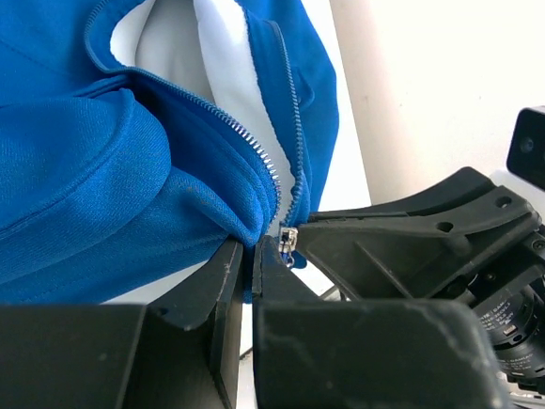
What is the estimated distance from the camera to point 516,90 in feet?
1.846

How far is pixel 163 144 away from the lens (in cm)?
13.9

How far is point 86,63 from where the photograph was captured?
236 millimetres

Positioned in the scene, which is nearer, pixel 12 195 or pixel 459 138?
pixel 12 195

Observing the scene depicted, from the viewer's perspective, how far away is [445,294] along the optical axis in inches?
7.57

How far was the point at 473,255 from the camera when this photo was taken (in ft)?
0.626

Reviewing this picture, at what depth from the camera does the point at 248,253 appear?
0.441 ft

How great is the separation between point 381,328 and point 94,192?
112mm

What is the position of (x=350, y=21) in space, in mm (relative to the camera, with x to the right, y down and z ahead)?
(142, -331, 660)

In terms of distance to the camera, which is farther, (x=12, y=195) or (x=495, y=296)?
(x=495, y=296)

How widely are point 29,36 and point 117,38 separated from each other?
2.45 inches

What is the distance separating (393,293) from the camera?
0.665 feet

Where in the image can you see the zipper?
(242, 132)

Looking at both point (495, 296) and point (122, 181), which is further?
point (495, 296)

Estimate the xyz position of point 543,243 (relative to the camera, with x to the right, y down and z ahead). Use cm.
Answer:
(13.6, 1.9, 18.5)

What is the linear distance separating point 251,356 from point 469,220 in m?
0.236

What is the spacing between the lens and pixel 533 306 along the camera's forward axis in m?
0.216

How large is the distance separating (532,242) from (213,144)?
165mm
